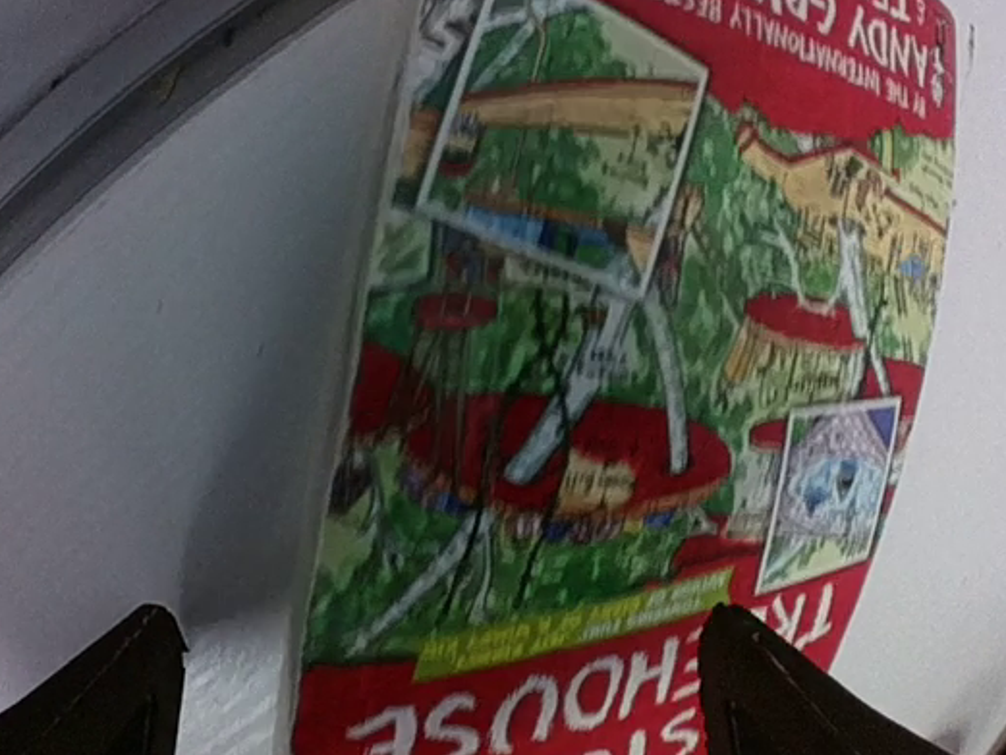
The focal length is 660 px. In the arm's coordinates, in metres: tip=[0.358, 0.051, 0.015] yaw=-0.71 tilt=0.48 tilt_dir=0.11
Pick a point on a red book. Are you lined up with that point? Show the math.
Red book: pixel (620, 344)
Where the gripper would land: (450, 643)
Gap right in the picture: about 0.023 m
Gap up in the picture: about 0.046 m
Picture right, in the arm's axes = (cos(yaw), sin(yaw)) = (cos(-0.71), sin(-0.71)) = (0.758, -0.652)
Picture up, in the arm's axes = (-sin(yaw), cos(yaw)) = (0.652, 0.758)
Move = gap right * picture right + gap up * picture up = 0.023 * (0.758, -0.652) + 0.046 * (0.652, 0.758) = (0.047, 0.020) m
Goal = tip + move = (0.358, 0.051) + (0.047, 0.020) = (0.405, 0.071) m
Distance to move = sqrt(0.047^2 + 0.020^2) = 0.051 m
Lined up (within 0.02 m)? 0.051 >= 0.02, so no
